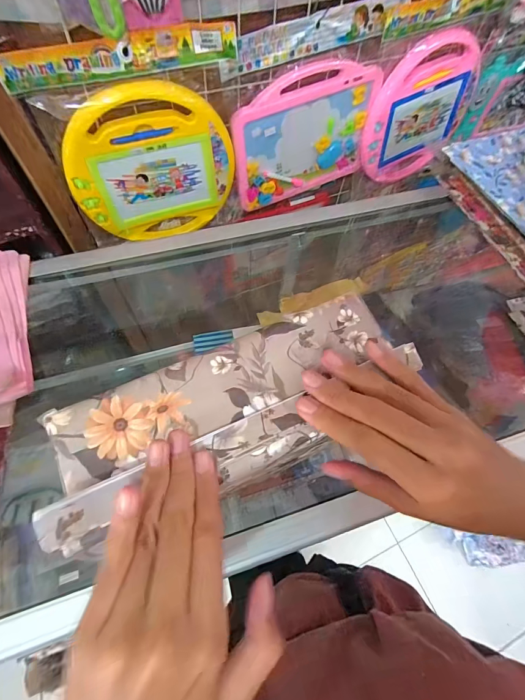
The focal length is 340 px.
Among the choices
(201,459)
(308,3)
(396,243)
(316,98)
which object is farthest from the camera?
(396,243)

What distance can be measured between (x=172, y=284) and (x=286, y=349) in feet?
2.449

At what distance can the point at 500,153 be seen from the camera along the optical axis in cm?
50.0

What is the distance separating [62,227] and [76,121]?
8.24 inches

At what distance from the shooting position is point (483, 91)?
745 millimetres

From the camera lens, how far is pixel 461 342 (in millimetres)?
548

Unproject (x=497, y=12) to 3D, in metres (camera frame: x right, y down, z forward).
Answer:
(0.420, -0.602, 0.611)

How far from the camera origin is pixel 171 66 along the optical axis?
1.602 feet

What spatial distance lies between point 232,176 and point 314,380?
580 mm

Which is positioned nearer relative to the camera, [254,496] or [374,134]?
[254,496]

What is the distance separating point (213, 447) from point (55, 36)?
0.547 m

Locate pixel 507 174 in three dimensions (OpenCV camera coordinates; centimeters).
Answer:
(34.3, -24.5, 47.9)

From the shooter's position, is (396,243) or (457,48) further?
(396,243)

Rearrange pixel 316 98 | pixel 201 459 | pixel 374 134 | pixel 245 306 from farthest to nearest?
pixel 245 306 > pixel 374 134 > pixel 316 98 > pixel 201 459

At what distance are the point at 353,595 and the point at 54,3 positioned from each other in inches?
30.45

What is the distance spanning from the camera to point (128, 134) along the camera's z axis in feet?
1.746

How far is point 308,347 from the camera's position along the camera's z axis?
0.222 metres

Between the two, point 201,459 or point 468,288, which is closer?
point 201,459

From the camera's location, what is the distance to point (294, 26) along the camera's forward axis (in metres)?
0.511

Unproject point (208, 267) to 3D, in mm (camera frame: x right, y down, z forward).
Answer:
(-140, -215, 894)

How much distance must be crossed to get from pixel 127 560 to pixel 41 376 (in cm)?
82.3

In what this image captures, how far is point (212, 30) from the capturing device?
0.463m

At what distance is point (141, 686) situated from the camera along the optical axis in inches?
5.05
